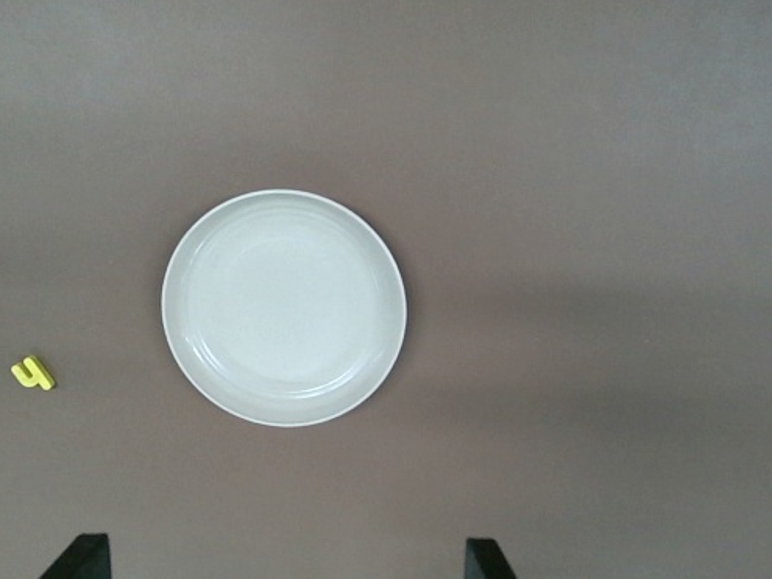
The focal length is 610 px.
Test: the plate seen at (286, 294) width greater than 17 inches? Write 1 for yes and 0 for no.

0

